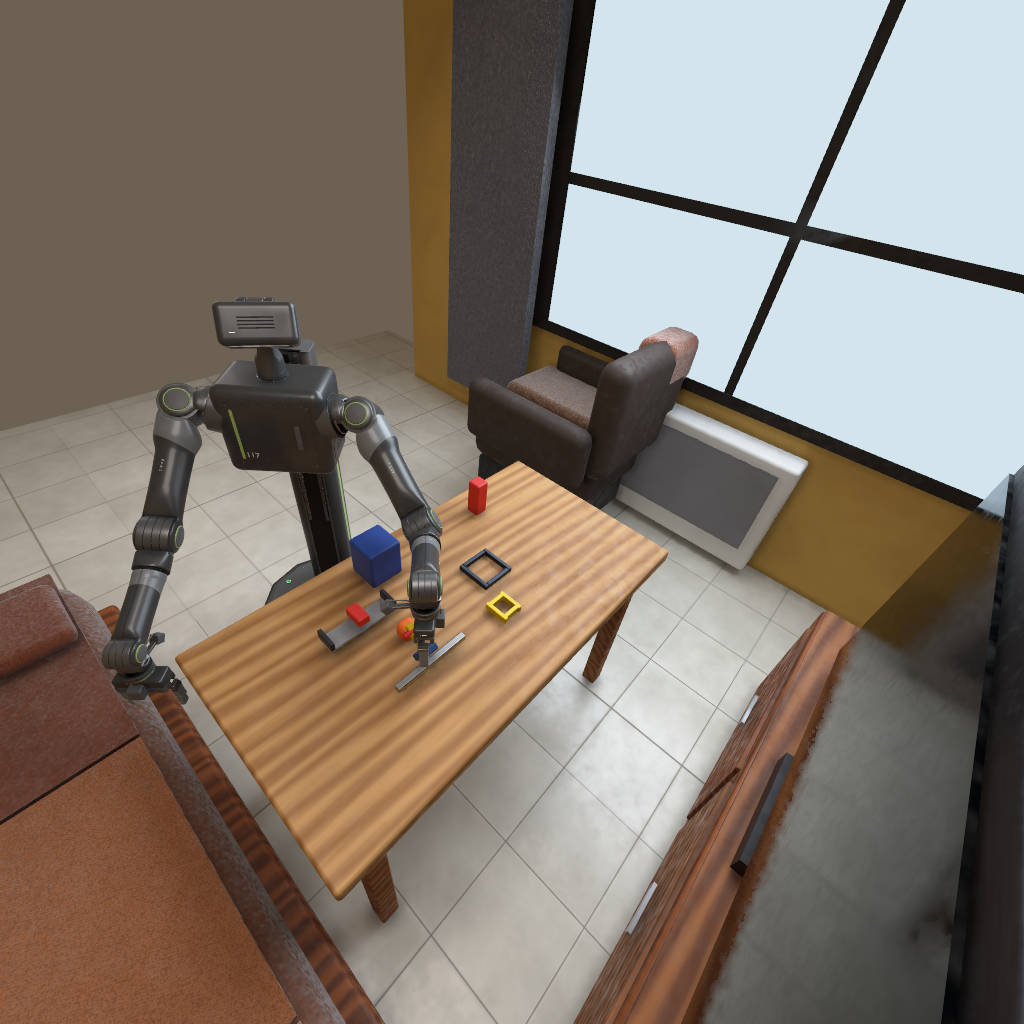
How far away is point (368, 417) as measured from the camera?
4.292 feet

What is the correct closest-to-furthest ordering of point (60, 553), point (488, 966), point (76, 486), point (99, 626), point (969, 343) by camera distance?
1. point (488, 966)
2. point (99, 626)
3. point (969, 343)
4. point (60, 553)
5. point (76, 486)

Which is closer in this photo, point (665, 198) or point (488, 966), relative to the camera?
point (488, 966)

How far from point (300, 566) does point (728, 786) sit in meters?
1.779

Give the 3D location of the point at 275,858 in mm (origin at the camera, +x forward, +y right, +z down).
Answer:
(1355, -657, 962)

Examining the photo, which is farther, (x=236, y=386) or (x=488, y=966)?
(x=488, y=966)

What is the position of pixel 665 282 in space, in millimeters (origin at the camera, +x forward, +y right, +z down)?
(2376, 748, -1118)

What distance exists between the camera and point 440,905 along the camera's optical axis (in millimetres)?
1504

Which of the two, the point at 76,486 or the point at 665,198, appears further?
the point at 76,486

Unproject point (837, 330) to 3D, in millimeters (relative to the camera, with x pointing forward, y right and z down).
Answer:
(2001, 1335, -744)

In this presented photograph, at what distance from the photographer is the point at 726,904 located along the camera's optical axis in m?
1.118

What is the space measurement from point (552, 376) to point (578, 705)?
6.127ft

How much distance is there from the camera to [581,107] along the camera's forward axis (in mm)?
2280

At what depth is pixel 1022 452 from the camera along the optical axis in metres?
1.790

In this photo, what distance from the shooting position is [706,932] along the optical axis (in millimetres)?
1076

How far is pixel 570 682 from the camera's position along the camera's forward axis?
211.8 centimetres

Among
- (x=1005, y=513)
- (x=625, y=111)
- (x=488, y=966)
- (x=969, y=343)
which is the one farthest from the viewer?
(x=625, y=111)

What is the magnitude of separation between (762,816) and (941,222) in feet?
6.552

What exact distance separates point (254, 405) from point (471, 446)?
218.0 cm

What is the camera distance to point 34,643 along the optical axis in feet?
4.450

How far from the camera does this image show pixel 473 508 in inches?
66.59

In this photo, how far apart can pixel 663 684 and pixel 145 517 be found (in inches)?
78.25

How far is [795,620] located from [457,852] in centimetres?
195.4
